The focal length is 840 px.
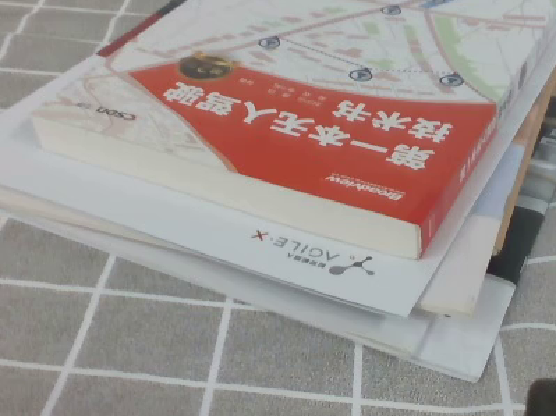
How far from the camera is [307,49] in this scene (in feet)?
1.344

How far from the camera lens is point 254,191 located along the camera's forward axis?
32.7 centimetres

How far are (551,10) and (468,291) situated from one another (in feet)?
0.685

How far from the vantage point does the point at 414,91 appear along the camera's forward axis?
377 mm

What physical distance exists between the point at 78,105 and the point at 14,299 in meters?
0.098

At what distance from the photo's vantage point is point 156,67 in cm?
39.5

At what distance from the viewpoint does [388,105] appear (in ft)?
1.204

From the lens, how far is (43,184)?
1.155ft

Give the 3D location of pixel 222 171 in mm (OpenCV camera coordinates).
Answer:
(-22, -14, 331)

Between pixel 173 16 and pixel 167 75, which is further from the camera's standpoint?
pixel 173 16

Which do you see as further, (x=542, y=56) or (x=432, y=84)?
(x=542, y=56)

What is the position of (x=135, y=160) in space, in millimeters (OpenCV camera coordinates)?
(-58, -19, 347)

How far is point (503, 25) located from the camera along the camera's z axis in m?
0.431

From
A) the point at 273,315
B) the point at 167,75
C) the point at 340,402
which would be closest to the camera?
the point at 340,402

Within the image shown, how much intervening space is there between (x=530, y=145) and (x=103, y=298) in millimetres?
198

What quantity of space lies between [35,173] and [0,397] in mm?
112

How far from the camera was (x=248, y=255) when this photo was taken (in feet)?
1.040

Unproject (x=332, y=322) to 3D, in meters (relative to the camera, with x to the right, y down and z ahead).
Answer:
(0.020, 0.041, 0.304)

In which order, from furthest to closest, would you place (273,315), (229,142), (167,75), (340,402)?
1. (167,75)
2. (229,142)
3. (273,315)
4. (340,402)

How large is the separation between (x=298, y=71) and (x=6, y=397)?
197 millimetres

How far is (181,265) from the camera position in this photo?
326 mm

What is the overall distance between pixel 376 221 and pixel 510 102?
0.115 m
